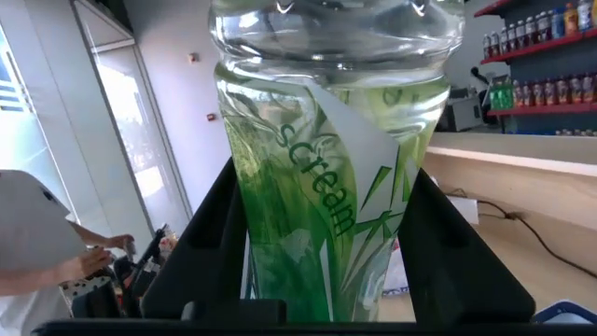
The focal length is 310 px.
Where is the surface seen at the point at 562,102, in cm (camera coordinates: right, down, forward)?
(170.2, -42.5, 194.9)

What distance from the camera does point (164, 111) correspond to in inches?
143.25

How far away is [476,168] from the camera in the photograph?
2.834 ft

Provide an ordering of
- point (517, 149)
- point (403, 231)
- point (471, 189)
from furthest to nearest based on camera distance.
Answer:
point (471, 189) → point (517, 149) → point (403, 231)

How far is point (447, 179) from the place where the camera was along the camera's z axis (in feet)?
3.33

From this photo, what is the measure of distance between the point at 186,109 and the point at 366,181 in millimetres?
3834

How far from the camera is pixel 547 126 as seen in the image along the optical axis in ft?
7.11

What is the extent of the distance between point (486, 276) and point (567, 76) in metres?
2.69

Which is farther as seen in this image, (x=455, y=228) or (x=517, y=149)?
(x=517, y=149)

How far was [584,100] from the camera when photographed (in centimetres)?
185.1

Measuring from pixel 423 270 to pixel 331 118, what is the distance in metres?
0.05

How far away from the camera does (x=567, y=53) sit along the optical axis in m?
1.98

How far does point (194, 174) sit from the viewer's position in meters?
3.79

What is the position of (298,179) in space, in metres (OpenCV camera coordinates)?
(0.000, 0.003, 0.082)

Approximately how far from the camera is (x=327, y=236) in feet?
0.29

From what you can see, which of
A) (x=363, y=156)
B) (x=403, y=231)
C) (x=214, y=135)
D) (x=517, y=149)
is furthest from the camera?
(x=214, y=135)

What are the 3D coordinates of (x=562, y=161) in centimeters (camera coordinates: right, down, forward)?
(42.7, -1.1, 48.8)

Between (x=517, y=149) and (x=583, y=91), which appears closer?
(x=517, y=149)

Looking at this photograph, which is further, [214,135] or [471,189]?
[214,135]

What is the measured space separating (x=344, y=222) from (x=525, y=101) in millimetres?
2618

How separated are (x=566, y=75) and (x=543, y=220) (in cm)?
200.2

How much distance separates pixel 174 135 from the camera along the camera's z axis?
12.124ft

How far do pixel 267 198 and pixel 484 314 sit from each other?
5.7cm
